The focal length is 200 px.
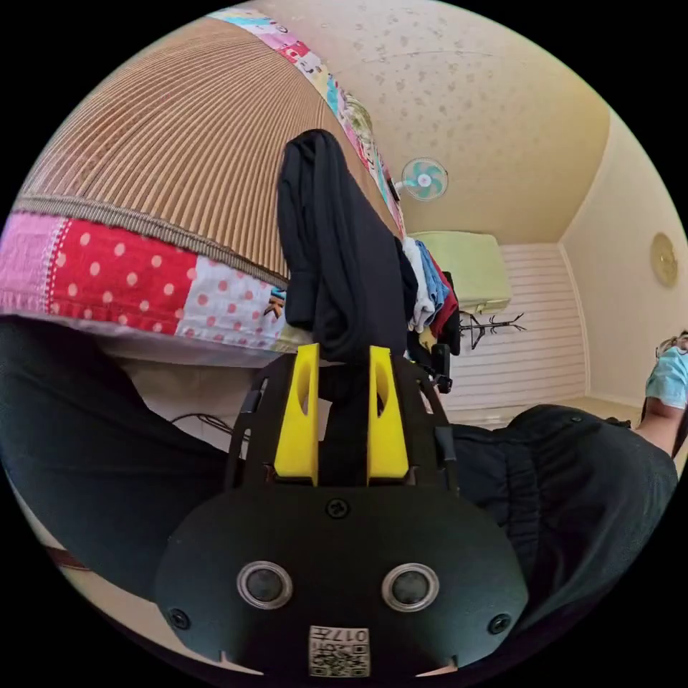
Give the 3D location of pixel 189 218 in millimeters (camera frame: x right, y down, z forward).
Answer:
(-120, -101, 107)

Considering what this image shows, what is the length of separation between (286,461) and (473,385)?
2.910m

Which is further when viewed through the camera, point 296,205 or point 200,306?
point 296,205

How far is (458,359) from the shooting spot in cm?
240.1

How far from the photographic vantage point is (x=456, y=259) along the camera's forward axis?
76.41 inches

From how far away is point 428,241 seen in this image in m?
2.010

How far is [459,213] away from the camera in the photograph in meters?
1.642

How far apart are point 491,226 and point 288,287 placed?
8.914 feet

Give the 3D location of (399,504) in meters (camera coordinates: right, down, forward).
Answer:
(0.015, 0.043, 0.046)

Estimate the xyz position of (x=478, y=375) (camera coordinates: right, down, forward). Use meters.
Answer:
(1.747, 0.319, 2.348)

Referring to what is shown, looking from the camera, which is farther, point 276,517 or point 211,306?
point 211,306

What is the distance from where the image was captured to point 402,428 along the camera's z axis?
7.6 cm

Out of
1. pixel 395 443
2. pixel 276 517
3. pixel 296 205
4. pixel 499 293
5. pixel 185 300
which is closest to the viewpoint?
pixel 276 517

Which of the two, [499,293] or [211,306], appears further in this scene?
[499,293]

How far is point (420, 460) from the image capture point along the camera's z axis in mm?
63

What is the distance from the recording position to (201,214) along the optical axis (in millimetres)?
116

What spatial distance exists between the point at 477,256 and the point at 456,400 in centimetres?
184.3

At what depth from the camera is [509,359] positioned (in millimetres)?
2166

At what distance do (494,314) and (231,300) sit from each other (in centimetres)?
288.0

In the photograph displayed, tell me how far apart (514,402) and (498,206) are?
95.97 inches

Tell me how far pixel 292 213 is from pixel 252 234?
0.191 feet

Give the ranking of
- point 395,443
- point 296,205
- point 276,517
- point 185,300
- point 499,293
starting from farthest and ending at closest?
1. point 499,293
2. point 296,205
3. point 185,300
4. point 395,443
5. point 276,517

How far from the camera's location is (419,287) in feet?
2.328
